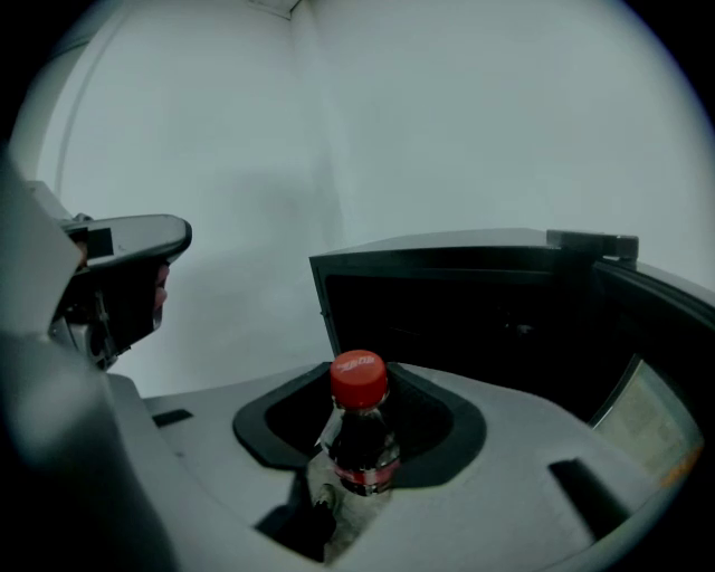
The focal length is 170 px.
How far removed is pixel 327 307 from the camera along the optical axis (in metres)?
0.306

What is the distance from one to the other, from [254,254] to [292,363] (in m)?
0.467

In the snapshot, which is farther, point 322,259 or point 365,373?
point 322,259

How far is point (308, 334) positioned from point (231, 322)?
0.319m

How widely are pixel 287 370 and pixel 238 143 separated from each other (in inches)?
34.83

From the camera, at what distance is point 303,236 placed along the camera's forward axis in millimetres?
646

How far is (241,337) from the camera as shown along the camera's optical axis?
1.651 feet

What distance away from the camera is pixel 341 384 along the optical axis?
77 millimetres

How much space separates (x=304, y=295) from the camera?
0.675 m

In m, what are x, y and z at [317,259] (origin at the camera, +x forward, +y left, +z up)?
(0.281, 0.070, 0.039)

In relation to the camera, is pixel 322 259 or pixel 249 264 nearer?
pixel 322 259

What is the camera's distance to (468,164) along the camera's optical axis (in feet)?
1.078

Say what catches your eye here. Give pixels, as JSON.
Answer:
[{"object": "drink", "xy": [355, 430]}]

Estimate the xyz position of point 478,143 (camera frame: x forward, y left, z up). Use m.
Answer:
(0.292, -0.295, 0.342)

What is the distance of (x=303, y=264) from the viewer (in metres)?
0.659

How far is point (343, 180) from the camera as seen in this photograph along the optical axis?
566 millimetres

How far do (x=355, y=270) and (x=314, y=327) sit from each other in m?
0.576

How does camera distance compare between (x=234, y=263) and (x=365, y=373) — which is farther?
(x=234, y=263)
